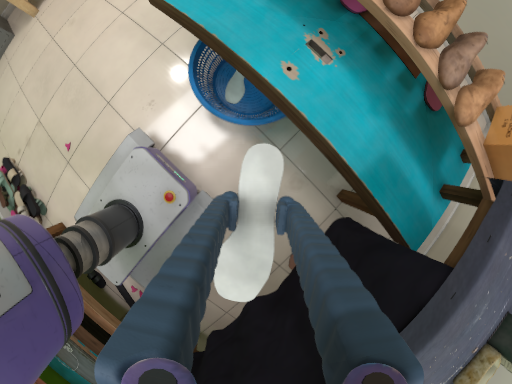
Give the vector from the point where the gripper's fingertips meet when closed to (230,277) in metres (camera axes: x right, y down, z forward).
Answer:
(-0.040, 0.102, 0.021)

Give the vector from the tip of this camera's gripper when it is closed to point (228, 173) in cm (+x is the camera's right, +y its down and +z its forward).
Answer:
(-12.6, -11.1, 70.8)

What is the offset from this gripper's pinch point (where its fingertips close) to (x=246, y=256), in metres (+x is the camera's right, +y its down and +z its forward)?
(-0.016, 0.066, 0.015)

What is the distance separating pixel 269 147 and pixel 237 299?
236 millimetres

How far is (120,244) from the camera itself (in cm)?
61.9

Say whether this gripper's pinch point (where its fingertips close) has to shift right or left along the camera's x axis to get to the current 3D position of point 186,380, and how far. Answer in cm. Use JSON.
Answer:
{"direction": "left", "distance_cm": 1.8}

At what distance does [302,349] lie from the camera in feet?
1.267

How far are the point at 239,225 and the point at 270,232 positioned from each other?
0.044m

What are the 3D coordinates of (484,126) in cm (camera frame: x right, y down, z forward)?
(187.4, -53.7, 110.9)

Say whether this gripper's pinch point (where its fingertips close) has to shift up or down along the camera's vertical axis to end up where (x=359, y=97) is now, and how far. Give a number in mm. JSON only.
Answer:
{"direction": "up", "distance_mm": 260}

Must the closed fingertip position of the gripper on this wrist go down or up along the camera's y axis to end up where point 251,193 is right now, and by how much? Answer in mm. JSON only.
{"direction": "up", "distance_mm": 25}

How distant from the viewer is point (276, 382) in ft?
1.118

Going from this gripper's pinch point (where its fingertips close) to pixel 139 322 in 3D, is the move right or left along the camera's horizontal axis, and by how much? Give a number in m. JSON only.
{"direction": "left", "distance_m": 0.040}

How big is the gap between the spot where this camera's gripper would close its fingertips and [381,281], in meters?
0.280

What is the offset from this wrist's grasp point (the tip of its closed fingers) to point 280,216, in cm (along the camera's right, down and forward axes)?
(2.8, 0.2, -3.3)

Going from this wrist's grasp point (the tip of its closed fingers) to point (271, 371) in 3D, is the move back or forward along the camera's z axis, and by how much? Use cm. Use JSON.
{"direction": "forward", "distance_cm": 7.3}

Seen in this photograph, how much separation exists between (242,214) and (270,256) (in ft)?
0.245

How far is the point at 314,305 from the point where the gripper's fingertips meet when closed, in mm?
202

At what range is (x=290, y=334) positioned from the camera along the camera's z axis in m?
0.446

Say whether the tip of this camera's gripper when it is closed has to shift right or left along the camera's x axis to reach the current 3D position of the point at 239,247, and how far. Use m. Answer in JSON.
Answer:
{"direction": "left", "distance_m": 0.025}
